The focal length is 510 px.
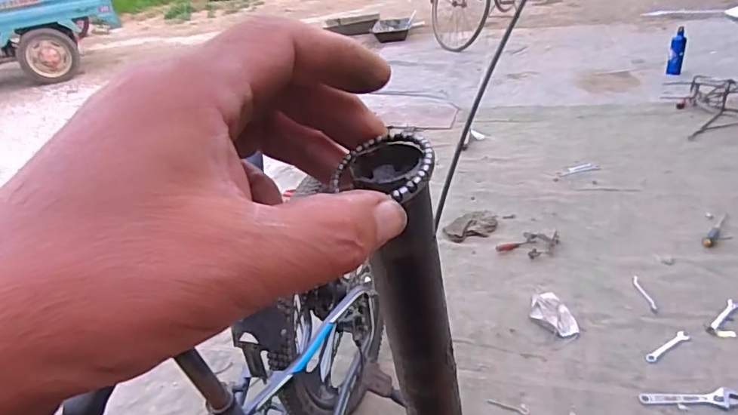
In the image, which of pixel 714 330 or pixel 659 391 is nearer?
pixel 659 391

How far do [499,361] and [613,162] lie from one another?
1.135m

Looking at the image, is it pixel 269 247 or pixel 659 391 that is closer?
pixel 269 247

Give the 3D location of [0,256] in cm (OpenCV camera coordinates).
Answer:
(-8.2, 1.1, 11.4)

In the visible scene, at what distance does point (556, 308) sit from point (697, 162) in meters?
1.042

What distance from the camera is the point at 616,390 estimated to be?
110.0 centimetres

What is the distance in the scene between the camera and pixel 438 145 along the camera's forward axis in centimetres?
224.2

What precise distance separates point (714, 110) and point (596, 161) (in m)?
0.736

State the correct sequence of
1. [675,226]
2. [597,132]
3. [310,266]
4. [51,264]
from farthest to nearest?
1. [597,132]
2. [675,226]
3. [310,266]
4. [51,264]

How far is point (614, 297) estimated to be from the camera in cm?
137.6

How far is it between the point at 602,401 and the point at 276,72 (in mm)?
1142

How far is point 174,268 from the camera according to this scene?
0.120 m

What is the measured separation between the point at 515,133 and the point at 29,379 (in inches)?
91.09

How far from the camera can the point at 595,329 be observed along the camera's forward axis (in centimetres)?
128.8

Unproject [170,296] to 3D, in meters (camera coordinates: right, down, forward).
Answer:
(-0.046, 0.021, 0.120)

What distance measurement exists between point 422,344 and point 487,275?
134.5 cm

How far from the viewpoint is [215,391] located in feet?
2.315

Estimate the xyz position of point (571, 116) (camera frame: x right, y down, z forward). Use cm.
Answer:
(93.5, -41.9, 235.9)

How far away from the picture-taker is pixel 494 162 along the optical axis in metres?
2.068

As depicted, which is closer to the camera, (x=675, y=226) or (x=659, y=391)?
(x=659, y=391)

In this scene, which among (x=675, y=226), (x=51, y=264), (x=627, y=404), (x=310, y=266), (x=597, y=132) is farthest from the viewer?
(x=597, y=132)

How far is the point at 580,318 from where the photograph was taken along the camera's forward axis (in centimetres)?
133.3

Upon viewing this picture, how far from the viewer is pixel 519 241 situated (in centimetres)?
160.3
